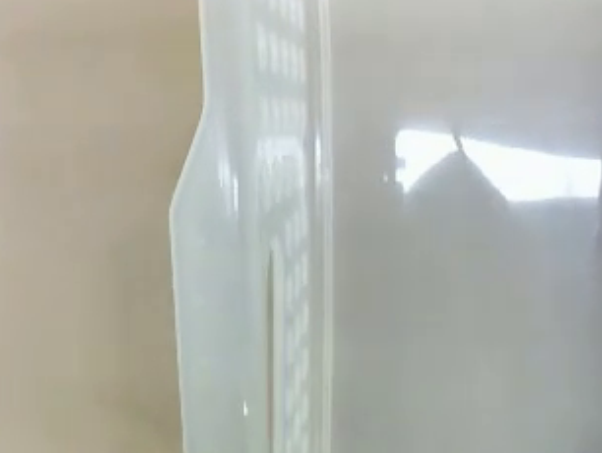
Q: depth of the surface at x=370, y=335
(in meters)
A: 0.192 m.
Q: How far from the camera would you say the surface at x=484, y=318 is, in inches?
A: 7.4 in.
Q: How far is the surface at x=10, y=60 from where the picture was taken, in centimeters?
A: 18.9 cm.
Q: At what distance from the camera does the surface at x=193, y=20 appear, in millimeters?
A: 182 mm.
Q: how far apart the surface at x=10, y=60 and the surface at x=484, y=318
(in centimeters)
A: 15.0 cm.
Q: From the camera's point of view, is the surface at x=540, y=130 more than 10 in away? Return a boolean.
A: False
